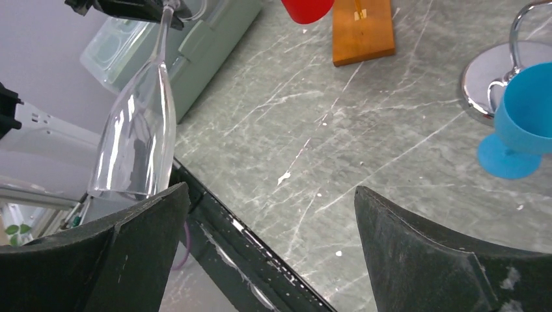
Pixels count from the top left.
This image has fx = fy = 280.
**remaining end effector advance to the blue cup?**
~17.4 cm

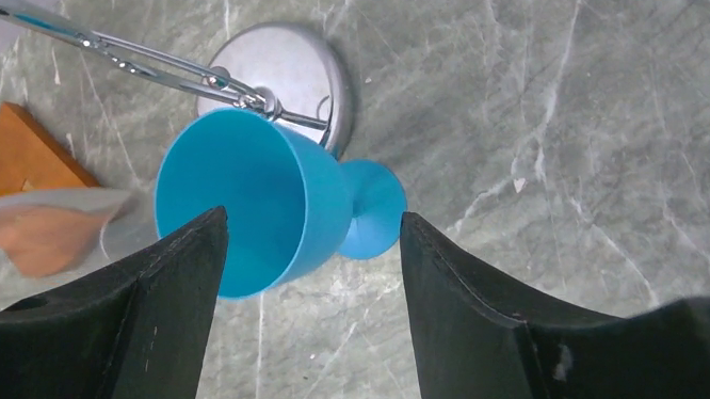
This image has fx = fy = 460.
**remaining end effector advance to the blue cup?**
~3.0 cm

